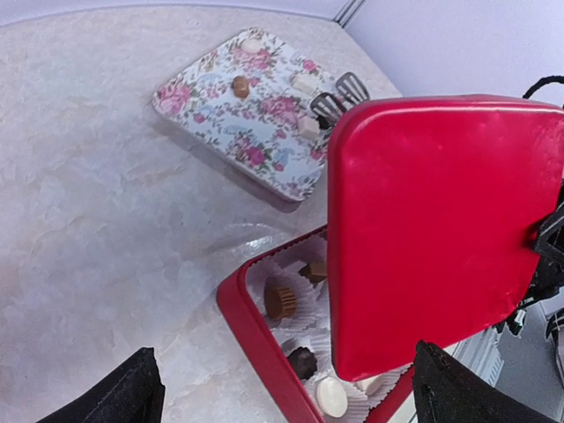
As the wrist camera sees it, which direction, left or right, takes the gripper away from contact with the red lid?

left

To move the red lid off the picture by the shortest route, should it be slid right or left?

right

